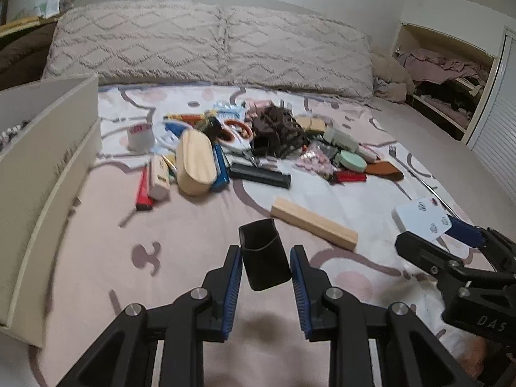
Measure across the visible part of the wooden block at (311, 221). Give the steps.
Actual size ≈ 9.6 cm
Edges: (272, 204), (357, 243)
Size in pixels = √((357 − 272)² + (243 − 204)²) = 94 px
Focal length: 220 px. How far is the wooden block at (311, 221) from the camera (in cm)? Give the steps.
Distance = focal length × actual size ÷ size in pixels = 220 × 9.6 ÷ 94 = 22.5 cm
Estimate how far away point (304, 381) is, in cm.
11.0
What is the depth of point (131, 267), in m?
0.153
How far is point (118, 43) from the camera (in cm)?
43.4
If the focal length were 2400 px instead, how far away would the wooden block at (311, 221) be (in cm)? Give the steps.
Distance = focal length × actual size ÷ size in pixels = 2400 × 9.6 ÷ 94 = 245.1 cm
